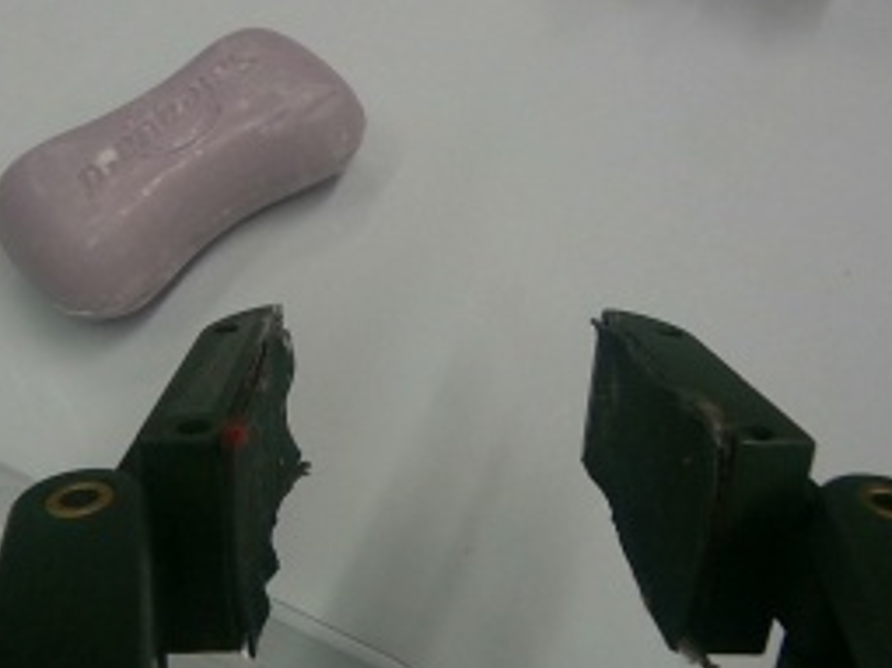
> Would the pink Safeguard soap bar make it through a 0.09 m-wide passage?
Yes.
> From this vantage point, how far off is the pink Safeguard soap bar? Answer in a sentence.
From the viewpoint of this photo, the pink Safeguard soap bar is 0.170 m away.
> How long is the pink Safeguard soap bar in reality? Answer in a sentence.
The real-world length of the pink Safeguard soap bar comes to approximately 0.089 m.
